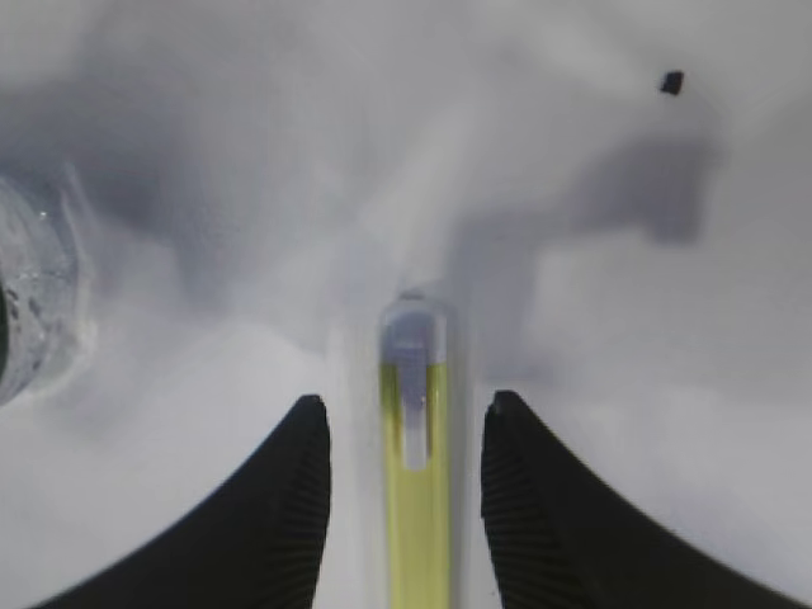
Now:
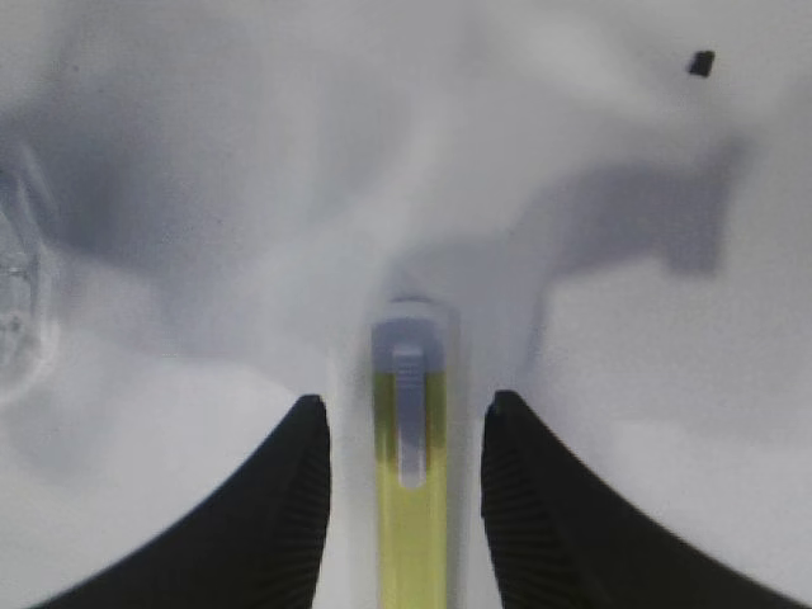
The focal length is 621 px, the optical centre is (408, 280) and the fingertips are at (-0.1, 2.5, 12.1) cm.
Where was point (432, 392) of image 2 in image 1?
[433, 383]
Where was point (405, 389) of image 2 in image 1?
[408, 379]
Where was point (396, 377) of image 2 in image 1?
[399, 367]
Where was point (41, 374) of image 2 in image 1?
[80, 366]
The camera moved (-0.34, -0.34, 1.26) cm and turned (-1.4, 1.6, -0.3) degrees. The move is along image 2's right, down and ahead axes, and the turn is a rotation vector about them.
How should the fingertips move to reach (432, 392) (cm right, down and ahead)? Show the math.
Match in image 1: (433, 383)
Lens distortion: small
Corrected for the turn = (433, 383) rotated by (1.4, -1.6, 0.3) degrees = (415, 367)
Shift in y = 367 − 392 = -25 px
Pixels from centre = 367 − 280 = 87 px
Depth = (focal length × move down − pixels from centre × move ahead) ÷ shift = (621 × (-0.34) − 87 × 1.26) ÷ (-25) = (-211.14 − 109.62) ÷ (-25) = -320.76 ÷ (-25) = 12.8 cm
Right of the camera = (x − centre x) × depth ÷ focal length = (432 − 408) × 12.8 ÷ 621 = 0.5 cm
Down from the camera = (y − centre y) × depth ÷ focal length = (392 − 280) × 12.8 ÷ 621 = 2.3 cm
From the fingertips = (right, down, depth) − fingertips = (0.5, 2.3, 12.8) − (-0.1, 2.5, 12.1) = (0.6, -0.2, 0.7) cm
Is that point where the fingertips would close? maybe
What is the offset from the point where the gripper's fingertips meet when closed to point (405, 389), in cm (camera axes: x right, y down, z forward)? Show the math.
Match in image 1: (408, 379)
Lens distortion: small
Corrected for the turn = (408, 379) rotated by (1.4, -1.6, 0.3) degrees = (390, 363)
Shift in y = 363 − 389 = -26 px
Pixels from centre = 363 − 280 = 83 px
Depth = (focal length × move down − pixels from centre × move ahead) ÷ shift = (621 × (-0.34) − 83 × 1.26) ÷ (-26) = (-211.14 − 104.58) ÷ (-26) = -315.72 ÷ (-26) = 12.1 cm
Right of the camera = (x − centre x) × depth ÷ focal length = (405 − 408) × 12.1 ÷ 621 = -0.1 cm
Down from the camera = (y − centre y) × depth ÷ focal length = (389 − 280) × 12.1 ÷ 621 = 2.1 cm
From the fingertips = (right, down, depth) − fingertips = (-0.1, 2.1, 12.1) − (-0.1, 2.5, 12.1) = (0.0, -0.4, 0.0) cm
Is that point where the fingertips would close? yes
